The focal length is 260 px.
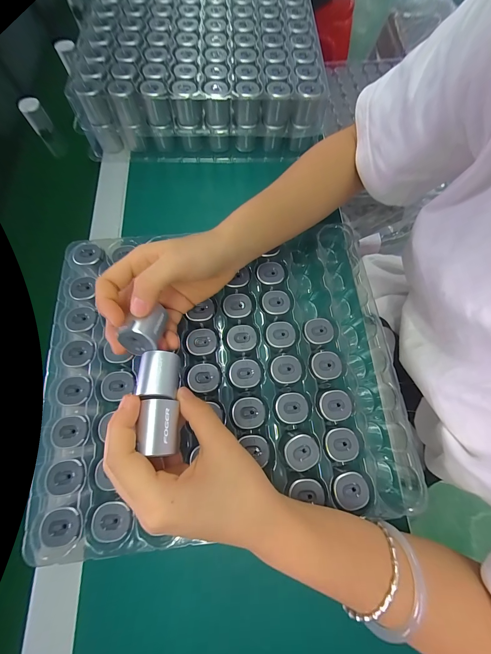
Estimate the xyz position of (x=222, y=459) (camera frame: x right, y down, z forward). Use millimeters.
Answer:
(-15, 85, 167)

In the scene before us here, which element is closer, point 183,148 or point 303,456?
point 303,456

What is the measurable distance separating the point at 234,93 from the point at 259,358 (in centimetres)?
33.3

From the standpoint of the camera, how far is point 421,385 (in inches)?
9.40

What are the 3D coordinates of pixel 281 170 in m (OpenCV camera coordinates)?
(0.057, -0.251, 0.417)

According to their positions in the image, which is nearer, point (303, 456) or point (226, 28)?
point (303, 456)

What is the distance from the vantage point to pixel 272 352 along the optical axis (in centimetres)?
25.5

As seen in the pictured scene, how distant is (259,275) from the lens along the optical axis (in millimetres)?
286

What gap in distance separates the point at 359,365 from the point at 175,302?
20.7 cm

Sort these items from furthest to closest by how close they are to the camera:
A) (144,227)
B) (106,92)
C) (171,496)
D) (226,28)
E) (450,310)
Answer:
(144,227) → (226,28) → (106,92) → (450,310) → (171,496)

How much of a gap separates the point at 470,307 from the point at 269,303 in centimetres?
16.6

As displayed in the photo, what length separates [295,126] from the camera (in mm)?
361

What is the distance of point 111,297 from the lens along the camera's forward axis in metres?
0.199

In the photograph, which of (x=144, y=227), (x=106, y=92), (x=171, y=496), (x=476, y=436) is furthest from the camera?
(x=144, y=227)

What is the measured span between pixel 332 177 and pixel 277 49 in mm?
246

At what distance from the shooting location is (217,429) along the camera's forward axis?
7.02 inches

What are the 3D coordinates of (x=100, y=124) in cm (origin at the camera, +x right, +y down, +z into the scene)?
(-19.7, -27.7, 35.6)

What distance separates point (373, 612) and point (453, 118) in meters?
0.334

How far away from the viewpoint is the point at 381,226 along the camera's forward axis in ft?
2.550

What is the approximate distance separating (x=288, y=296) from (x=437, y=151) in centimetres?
16.4

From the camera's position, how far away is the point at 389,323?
33.7cm

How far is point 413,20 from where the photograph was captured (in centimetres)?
103.8

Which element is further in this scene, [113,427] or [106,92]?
[106,92]
